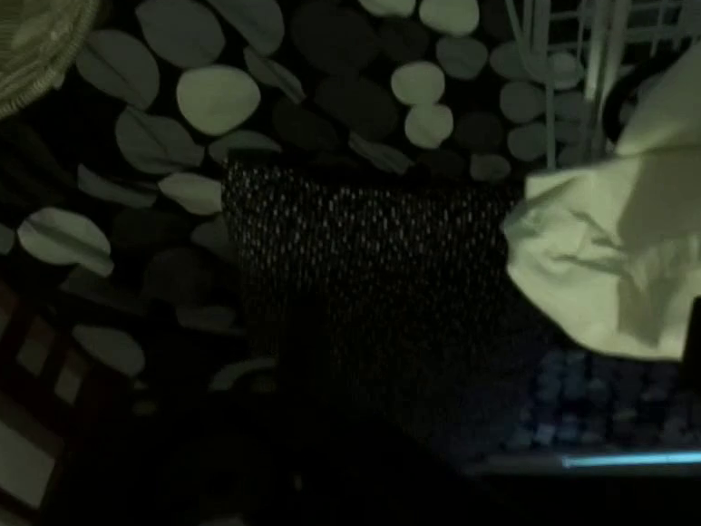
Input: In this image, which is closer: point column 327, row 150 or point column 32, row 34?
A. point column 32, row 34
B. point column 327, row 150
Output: A.
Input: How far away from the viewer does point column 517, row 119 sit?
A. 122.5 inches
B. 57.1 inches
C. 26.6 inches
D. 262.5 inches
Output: C.
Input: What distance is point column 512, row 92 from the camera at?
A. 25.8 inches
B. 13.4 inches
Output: A.
